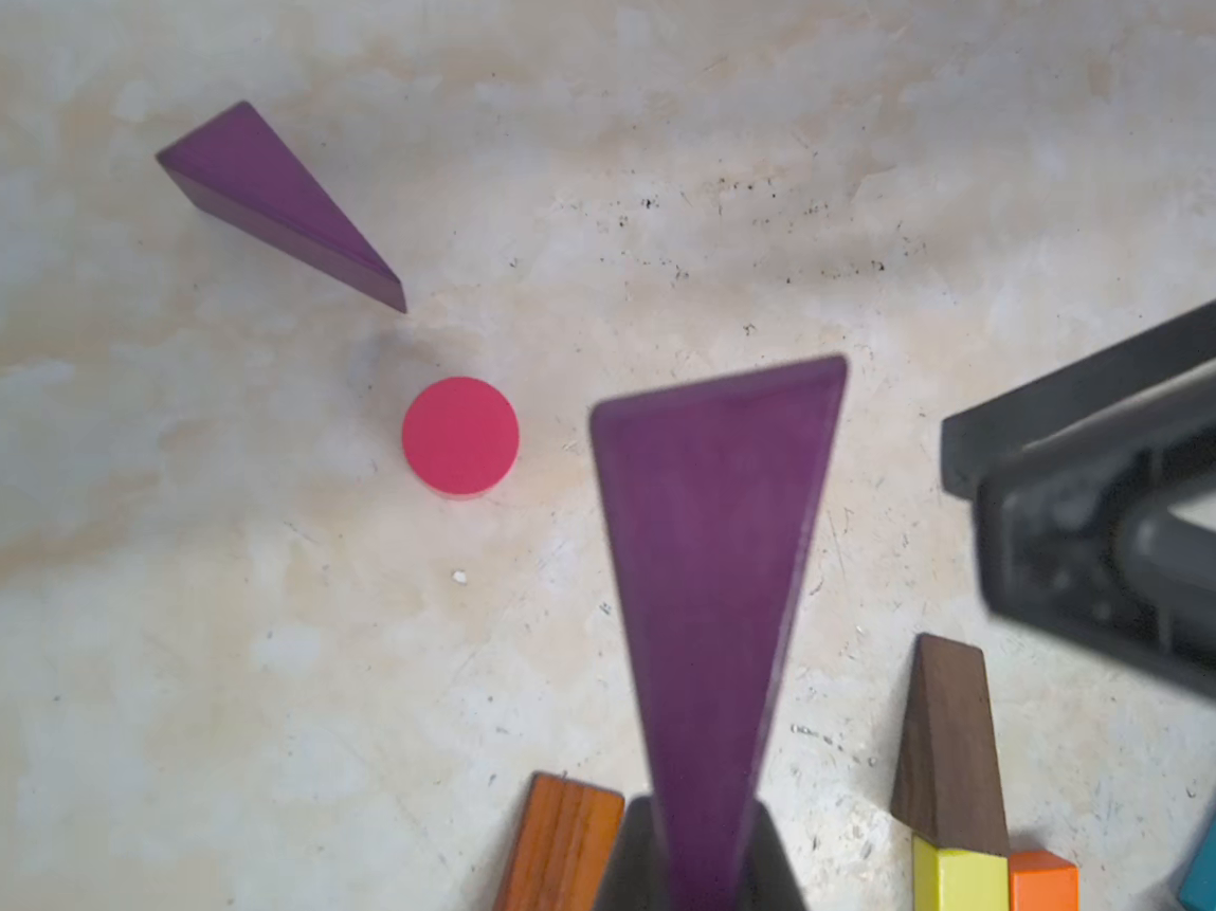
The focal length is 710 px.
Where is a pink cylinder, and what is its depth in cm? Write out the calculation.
Position in the image: (459, 434)
Endpoints: (419, 394), (503, 478)
Size in pixels = sqrt((503 - 419)**2 + (478 - 394)**2) = 119 px
Physical size ~ 3.0 cm
Depth = focal length * physical size / size in pixels = 710 * 3.0 / 119 = 17.9 cm
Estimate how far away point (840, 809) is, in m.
0.24
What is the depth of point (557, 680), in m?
0.21
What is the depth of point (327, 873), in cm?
19.1
